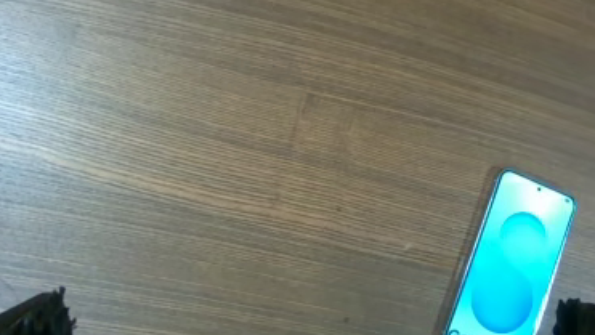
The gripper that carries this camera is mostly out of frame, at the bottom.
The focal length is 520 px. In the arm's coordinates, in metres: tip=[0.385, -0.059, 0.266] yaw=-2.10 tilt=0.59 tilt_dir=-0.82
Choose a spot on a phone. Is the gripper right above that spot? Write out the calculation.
Phone: at (528, 215)
Going straight down, the gripper lands at: (248, 230)
Error right in the image ~ 0.217 m
Error up in the image ~ 0.012 m
Image right, in the arm's axes = (cos(yaw), sin(yaw)) = (cos(-2.10), sin(-2.10)) = (-0.505, -0.863)
Image up, in the arm's axes = (-sin(yaw), cos(yaw)) = (0.863, -0.505)
Move = error right * image right + error up * image up = 0.217 * (-0.505, -0.863) + 0.012 * (0.863, -0.505) = (-0.099, -0.193) m
New position = tip + move = (0.385, -0.059) + (-0.099, -0.193) = (0.286, -0.252) m
Length of the move = sqrt((-0.099)**2 + (-0.193)**2) = 0.217 m
Lined up (within 0.02 m)? 0.217 >= 0.02, so no
